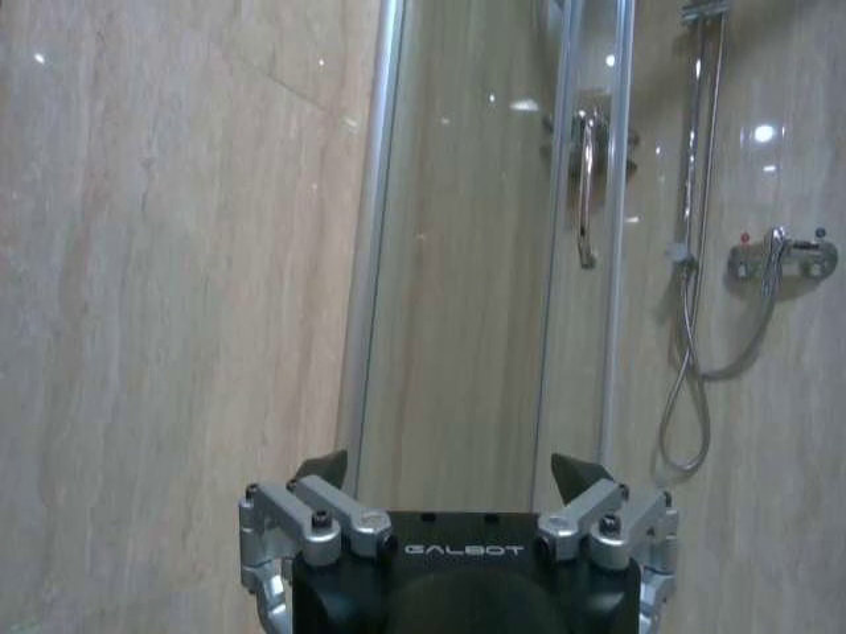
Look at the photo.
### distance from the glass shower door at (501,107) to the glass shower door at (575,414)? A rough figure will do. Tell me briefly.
It's about 0.35 meters.

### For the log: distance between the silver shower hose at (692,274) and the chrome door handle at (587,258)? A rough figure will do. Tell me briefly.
Looks like 0.79 meters.

